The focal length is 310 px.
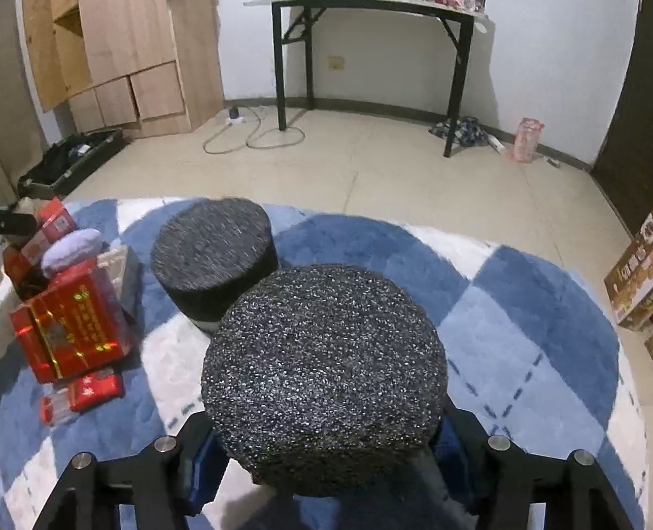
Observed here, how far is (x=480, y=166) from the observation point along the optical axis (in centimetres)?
135.3

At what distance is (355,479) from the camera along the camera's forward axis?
7.1 centimetres

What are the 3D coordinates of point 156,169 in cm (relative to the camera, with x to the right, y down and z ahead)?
(-84.3, -50.2, 134.7)

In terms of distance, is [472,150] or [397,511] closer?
[397,511]

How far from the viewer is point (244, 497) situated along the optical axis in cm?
13.0

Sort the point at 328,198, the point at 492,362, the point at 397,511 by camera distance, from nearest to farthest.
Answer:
the point at 397,511
the point at 492,362
the point at 328,198

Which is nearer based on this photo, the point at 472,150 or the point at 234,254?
the point at 234,254

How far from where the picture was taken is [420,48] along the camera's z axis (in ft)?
4.521

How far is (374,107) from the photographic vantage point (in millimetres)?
1701

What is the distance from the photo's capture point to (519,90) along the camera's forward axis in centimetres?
135.0

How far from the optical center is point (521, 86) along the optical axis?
4.363ft

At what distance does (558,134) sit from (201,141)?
2.119m

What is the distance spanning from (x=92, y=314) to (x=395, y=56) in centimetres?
186.4

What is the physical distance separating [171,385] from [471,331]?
0.209m

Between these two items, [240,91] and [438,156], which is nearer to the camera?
[438,156]

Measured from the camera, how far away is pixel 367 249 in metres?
0.239

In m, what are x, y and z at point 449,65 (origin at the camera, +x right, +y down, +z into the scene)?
(0.676, -1.149, 1.397)

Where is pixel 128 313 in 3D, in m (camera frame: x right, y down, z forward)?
(-0.149, 0.032, 0.199)

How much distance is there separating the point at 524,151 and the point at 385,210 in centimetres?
102.6

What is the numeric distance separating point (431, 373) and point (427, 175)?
131.0 centimetres

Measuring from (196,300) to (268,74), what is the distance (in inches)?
78.29

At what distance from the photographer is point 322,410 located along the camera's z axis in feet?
0.252

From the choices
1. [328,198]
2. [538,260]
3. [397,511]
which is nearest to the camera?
[397,511]
